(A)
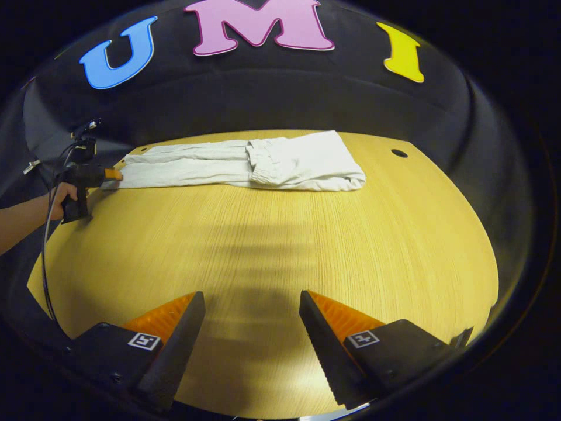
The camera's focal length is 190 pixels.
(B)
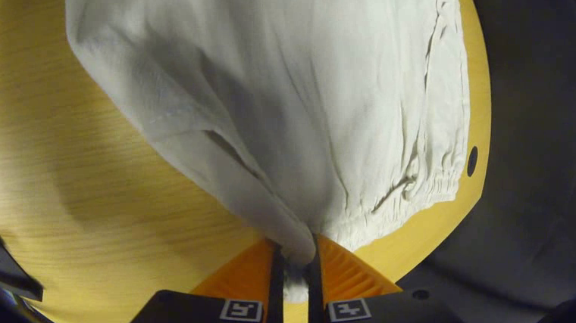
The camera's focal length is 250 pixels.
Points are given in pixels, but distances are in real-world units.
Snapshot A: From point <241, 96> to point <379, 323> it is 23.2 inches.
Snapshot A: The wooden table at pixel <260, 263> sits 9.1 inches from the camera.
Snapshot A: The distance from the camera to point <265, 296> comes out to 7.7 inches.
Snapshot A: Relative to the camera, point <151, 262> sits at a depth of 8.5 inches.
